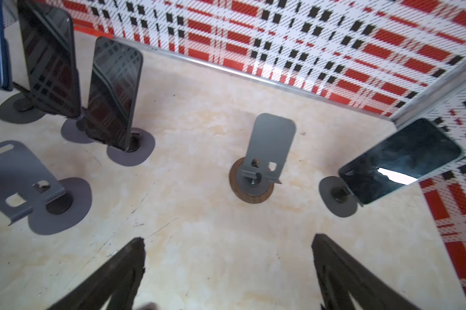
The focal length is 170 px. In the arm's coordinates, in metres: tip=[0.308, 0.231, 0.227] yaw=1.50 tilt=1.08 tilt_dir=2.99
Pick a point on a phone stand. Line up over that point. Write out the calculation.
Phone stand: pixel (256, 170)
Going straight down, the gripper lands at: (207, 269)
Gap right in the picture: about 0.070 m
Gap up in the picture: about 0.129 m
Picture right, in the arm's axes = (cos(yaw), sin(yaw)) = (cos(1.50), sin(1.50)) = (0.071, 0.997)
Picture up, in the arm's axes = (-sin(yaw), cos(yaw)) = (-0.997, 0.071)
Move = gap right * picture right + gap up * picture up = 0.070 * (0.071, 0.997) + 0.129 * (-0.997, 0.071) = (-0.124, 0.079) m
Target = tip + move = (0.308, 0.231) + (-0.124, 0.079) = (0.184, 0.310) m
Distance to move = sqrt((-0.124)^2 + 0.079^2) = 0.147 m
Lined up before the move (within 0.02 m)? 0.147 >= 0.02, so no
